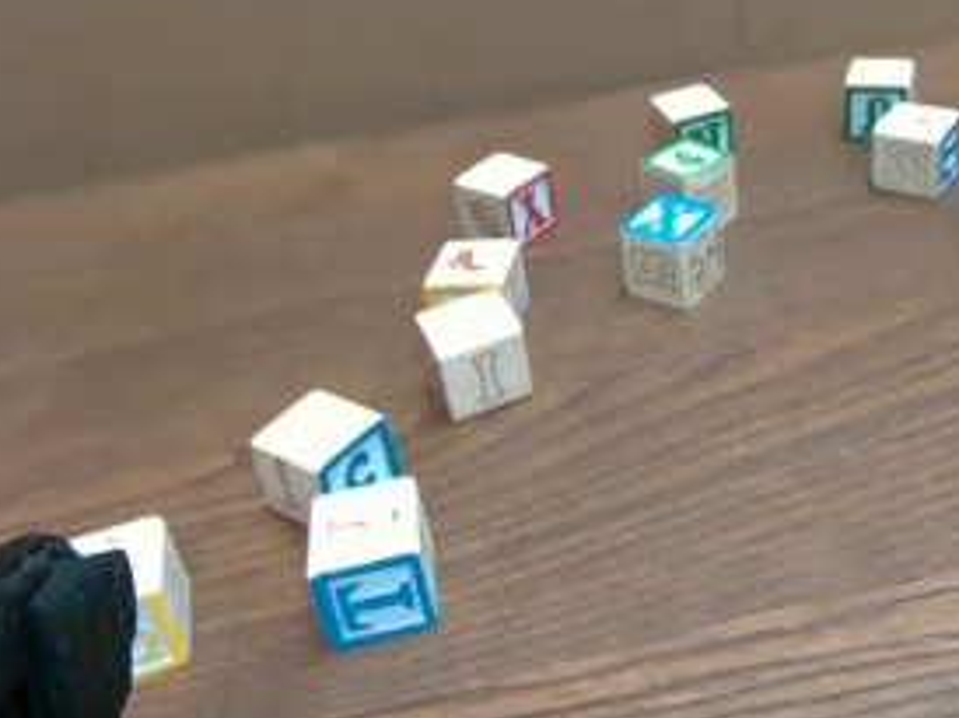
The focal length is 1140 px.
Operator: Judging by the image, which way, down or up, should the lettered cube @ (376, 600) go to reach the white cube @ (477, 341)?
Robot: up
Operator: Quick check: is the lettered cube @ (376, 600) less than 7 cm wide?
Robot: yes
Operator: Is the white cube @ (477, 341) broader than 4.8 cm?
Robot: no
